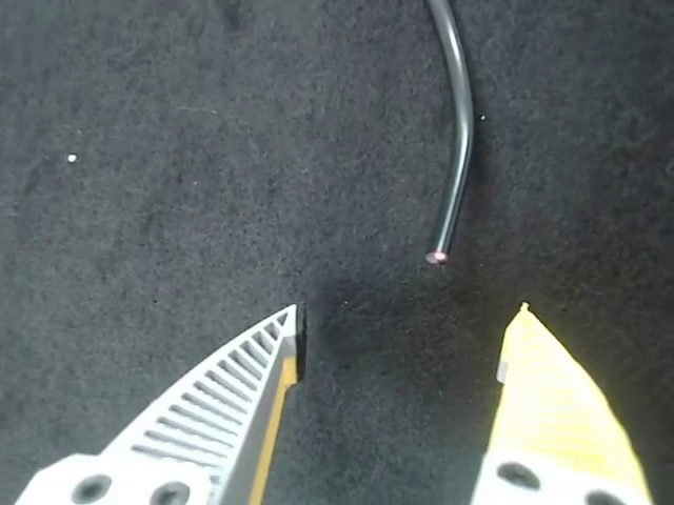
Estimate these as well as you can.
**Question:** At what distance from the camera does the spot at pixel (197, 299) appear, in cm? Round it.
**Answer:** Somewhere near 13 cm.

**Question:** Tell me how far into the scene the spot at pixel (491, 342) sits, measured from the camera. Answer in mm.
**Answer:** Roughly 121 mm from the viewpoint.

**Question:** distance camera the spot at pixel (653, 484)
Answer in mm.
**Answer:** It's about 119 mm away.

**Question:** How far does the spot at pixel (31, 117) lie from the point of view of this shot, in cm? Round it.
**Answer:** Around 13 cm.

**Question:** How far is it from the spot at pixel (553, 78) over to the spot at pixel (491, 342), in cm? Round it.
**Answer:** I get 7 cm.

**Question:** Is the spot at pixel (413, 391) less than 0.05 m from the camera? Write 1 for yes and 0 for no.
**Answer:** 0

